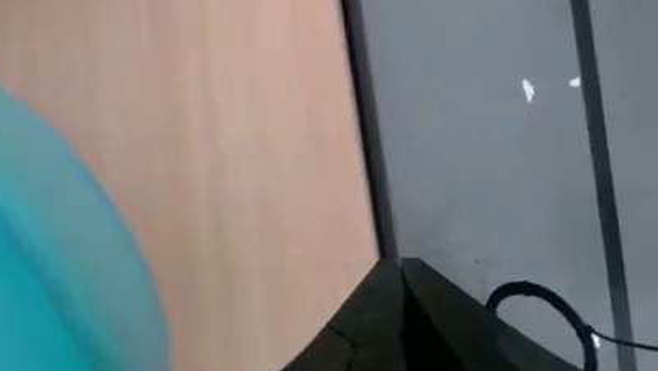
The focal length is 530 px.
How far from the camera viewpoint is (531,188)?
1.347 metres

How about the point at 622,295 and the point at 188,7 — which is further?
the point at 622,295

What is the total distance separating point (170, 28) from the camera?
17.4cm

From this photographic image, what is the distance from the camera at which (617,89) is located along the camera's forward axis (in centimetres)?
147.5

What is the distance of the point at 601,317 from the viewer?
56.15 inches

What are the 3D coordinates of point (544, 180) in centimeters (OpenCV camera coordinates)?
(56.5, -1.3, 136.5)

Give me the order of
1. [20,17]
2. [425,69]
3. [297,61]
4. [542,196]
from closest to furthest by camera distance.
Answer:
[20,17], [297,61], [425,69], [542,196]

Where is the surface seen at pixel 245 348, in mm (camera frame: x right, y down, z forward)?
(-29, 56, 182)

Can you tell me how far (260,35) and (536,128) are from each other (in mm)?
1306

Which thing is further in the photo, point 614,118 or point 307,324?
point 614,118

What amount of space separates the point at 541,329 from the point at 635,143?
63.5cm

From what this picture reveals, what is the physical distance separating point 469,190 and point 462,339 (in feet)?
4.095

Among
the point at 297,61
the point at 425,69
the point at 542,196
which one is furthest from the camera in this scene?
the point at 542,196

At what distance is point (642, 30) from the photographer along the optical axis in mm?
1518

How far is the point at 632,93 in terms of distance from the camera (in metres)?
1.494

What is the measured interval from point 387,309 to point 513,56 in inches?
54.66

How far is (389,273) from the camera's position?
97 millimetres

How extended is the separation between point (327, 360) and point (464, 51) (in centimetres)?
131.3

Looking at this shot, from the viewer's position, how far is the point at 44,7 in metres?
0.161

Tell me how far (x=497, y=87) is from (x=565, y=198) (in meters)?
0.358

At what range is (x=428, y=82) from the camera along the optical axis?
4.079 feet

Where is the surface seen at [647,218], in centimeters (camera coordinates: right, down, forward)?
(92.7, 9.5, 150.1)

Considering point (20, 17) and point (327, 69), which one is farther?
point (327, 69)
